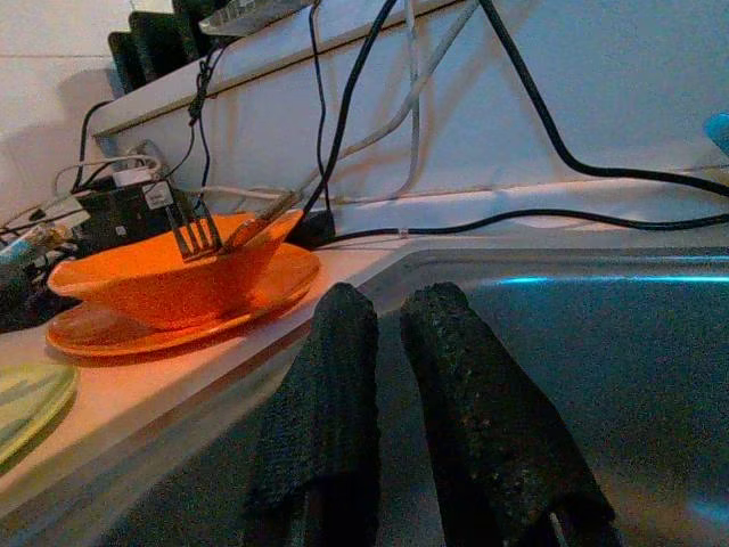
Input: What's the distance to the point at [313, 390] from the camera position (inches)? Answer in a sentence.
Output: The range from the camera to the point at [313, 390] is 2.6in.
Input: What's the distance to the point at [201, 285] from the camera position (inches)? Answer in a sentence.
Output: The range from the camera to the point at [201, 285] is 12.3in.
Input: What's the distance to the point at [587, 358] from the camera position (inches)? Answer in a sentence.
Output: The range from the camera to the point at [587, 358] is 12.0in.
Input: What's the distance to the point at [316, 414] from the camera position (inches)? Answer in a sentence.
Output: The range from the camera to the point at [316, 414] is 2.5in.
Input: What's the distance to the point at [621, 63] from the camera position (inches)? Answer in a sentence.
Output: The range from the camera to the point at [621, 63] is 12.4in.
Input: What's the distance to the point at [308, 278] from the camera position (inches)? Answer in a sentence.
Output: The range from the camera to the point at [308, 278] is 14.4in.
